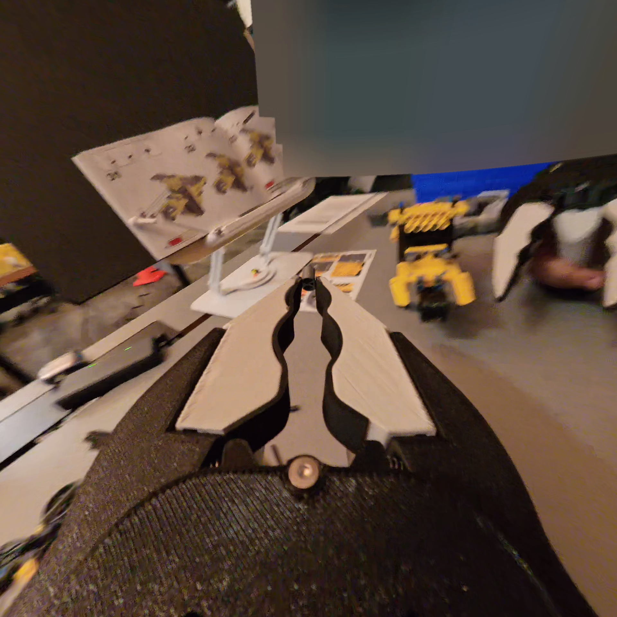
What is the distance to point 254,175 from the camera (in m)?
0.393

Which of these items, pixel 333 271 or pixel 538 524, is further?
pixel 333 271

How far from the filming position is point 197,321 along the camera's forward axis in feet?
1.502

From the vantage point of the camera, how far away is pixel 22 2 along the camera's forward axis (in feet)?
0.845

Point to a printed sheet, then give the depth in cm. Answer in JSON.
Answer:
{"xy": [341, 271], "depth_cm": 46.6}

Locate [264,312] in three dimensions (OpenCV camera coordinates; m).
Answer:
(-0.018, 0.002, 0.106)

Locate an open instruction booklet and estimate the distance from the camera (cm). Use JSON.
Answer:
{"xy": [187, 187], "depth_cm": 32.5}

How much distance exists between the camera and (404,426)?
0.065 m

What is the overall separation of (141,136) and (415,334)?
0.395 meters

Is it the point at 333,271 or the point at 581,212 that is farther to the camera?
the point at 333,271

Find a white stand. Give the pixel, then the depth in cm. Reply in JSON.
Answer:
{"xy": [251, 277], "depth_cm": 51.3}

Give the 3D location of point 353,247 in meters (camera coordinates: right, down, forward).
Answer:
(0.092, -0.126, 0.536)

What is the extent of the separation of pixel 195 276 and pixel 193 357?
9.349ft

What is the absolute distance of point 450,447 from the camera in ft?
0.198

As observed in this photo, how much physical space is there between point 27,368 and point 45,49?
2.663m

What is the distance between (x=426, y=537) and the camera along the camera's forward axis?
0.143ft

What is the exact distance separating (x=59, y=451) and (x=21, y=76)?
38.6 centimetres

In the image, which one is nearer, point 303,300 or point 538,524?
point 538,524

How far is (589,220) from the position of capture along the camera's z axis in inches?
8.69

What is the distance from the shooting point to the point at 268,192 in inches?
15.78

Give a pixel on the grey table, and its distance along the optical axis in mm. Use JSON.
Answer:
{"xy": [501, 384], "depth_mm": 229}
